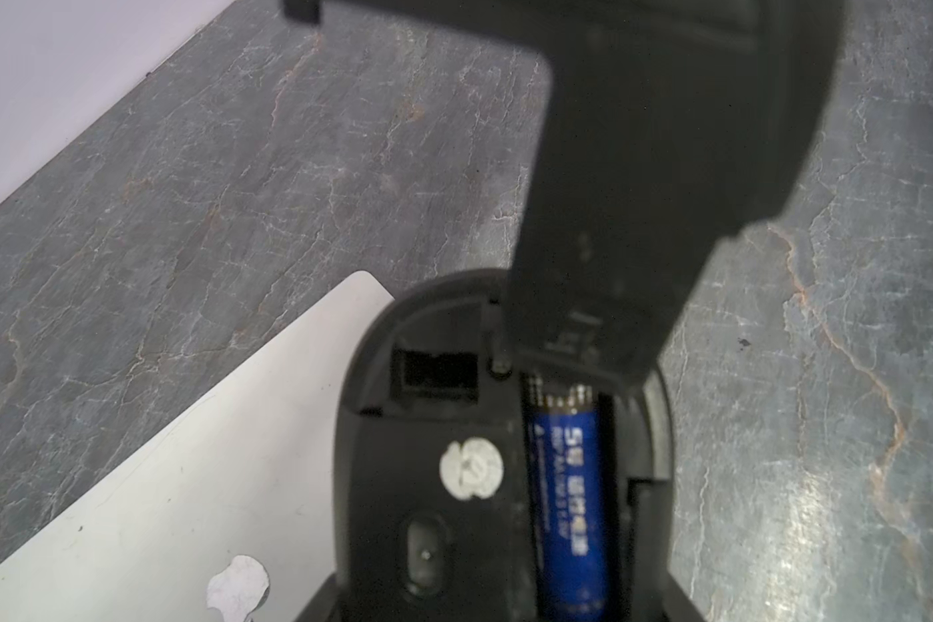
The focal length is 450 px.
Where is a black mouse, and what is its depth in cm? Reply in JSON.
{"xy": [462, 502], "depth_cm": 6.9}
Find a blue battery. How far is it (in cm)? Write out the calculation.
Pixel: (571, 502)
Edges: (537, 503), (603, 499)
Span in pixels = √((603 - 537)² + (503 - 499)²) = 66 px
Real span ≈ 1.0 cm
Depth = focal length × real span / span in pixels = 450 × 1.0 / 66 = 6.8 cm
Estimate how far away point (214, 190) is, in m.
0.372
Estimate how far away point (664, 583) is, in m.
0.071
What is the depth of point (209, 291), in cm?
32.6
